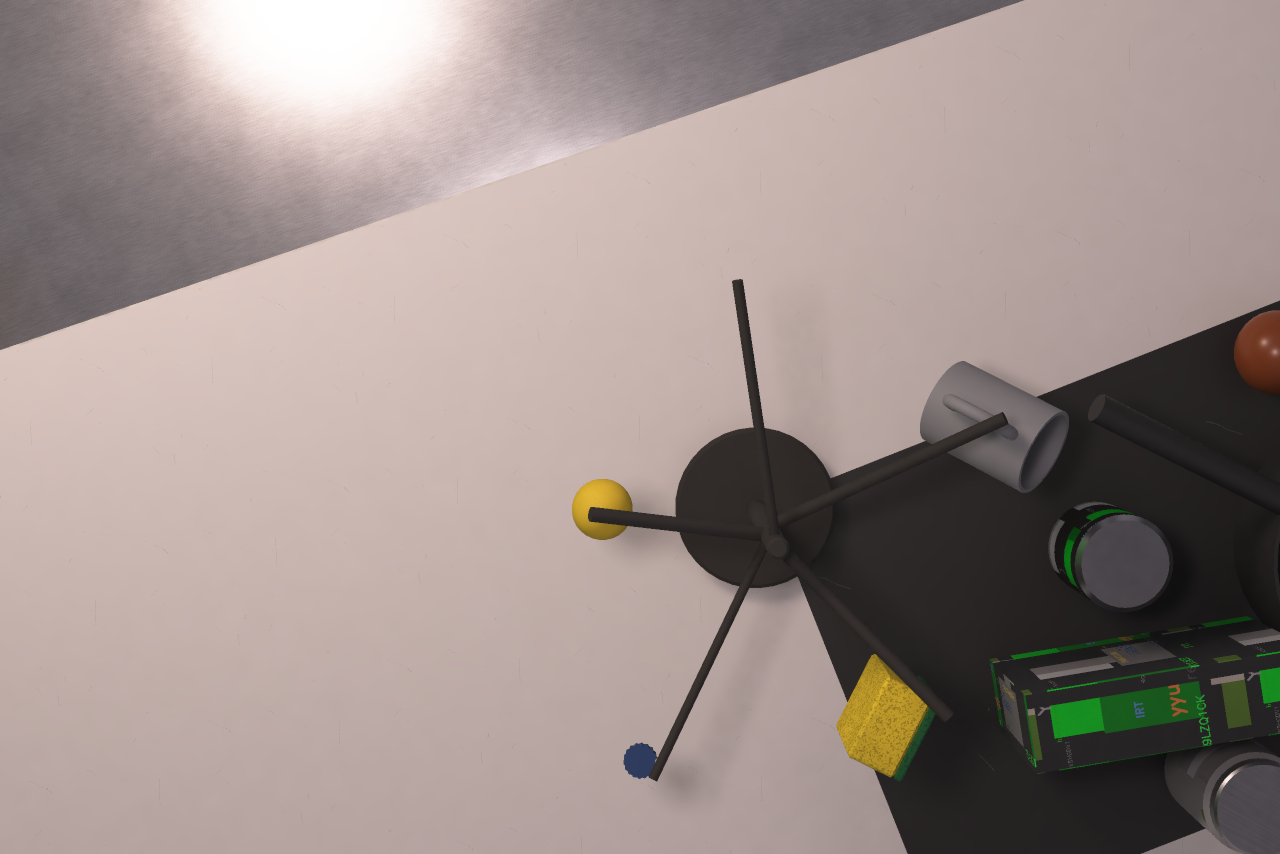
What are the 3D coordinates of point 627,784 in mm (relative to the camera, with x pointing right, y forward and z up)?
(-10, 1658, -290)

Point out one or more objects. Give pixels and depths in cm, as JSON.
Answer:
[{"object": "can", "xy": [1111, 556], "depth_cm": 153.5}, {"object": "ball", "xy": [600, 499], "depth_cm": 141.2}]

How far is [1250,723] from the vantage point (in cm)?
150.2

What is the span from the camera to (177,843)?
166.1cm

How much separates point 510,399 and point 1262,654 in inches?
23.90

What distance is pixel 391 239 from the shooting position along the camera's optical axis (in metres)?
1.632

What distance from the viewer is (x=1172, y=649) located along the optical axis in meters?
1.569

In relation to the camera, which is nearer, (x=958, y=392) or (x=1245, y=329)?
(x=958, y=392)

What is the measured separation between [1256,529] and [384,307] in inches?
27.76

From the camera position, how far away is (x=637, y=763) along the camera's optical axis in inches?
56.60

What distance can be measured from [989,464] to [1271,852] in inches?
14.19

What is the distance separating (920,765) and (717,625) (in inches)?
7.88

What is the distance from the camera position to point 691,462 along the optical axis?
1.630 m

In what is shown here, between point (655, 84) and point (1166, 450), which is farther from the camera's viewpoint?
point (655, 84)

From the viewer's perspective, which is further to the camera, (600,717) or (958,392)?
(600,717)

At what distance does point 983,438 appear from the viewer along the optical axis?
1.484 metres

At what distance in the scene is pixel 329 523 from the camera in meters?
1.645

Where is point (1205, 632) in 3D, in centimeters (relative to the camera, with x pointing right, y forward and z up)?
(44.5, 161.1, -16.2)
